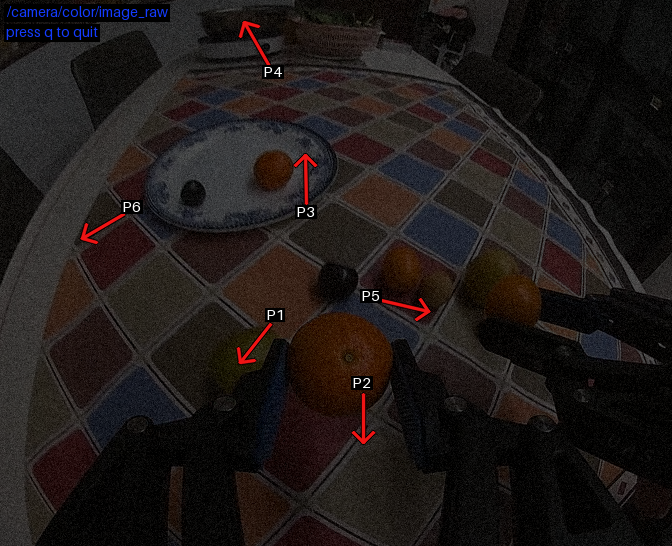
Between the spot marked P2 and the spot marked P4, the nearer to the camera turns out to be the spot marked P2.
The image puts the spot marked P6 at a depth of 233 mm.
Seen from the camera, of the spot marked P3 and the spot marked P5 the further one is the spot marked P3.
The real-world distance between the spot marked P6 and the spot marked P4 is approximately 647 mm.
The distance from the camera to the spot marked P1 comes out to 148 mm.
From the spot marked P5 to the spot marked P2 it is 114 mm.
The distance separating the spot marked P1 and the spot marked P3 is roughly 260 mm.
